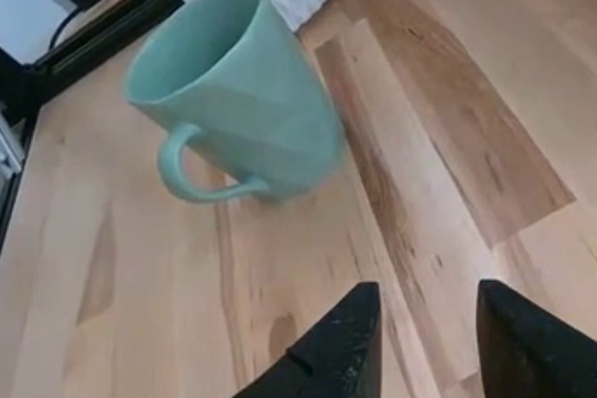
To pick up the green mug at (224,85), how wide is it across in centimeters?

8.2 cm

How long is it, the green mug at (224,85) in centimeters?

11.7 cm

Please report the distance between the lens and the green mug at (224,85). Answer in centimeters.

26.4 cm

